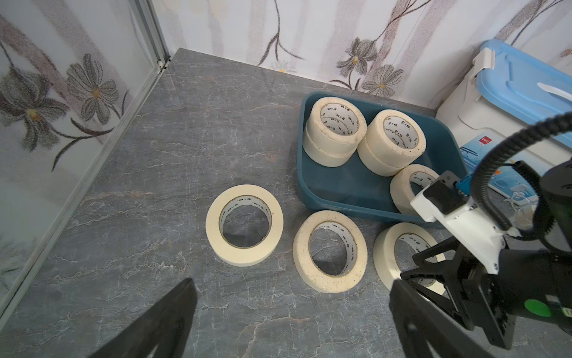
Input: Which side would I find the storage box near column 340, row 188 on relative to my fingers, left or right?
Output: right
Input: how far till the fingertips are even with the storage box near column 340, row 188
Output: 29 cm
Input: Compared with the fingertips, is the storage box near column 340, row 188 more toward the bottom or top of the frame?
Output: top
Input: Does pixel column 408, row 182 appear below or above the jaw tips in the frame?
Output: above
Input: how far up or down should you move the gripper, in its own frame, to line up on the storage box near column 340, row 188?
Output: down by 12 cm
